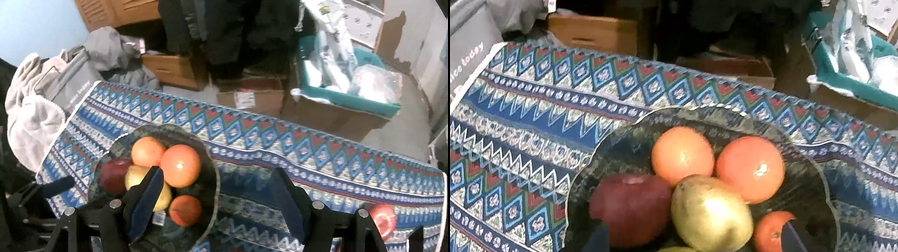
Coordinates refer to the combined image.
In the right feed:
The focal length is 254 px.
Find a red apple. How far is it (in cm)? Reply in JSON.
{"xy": [631, 211], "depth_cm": 18.6}
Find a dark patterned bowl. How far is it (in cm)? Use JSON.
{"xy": [815, 172], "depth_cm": 23.0}
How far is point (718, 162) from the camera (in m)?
0.24
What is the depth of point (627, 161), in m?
0.24
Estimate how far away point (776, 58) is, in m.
0.69
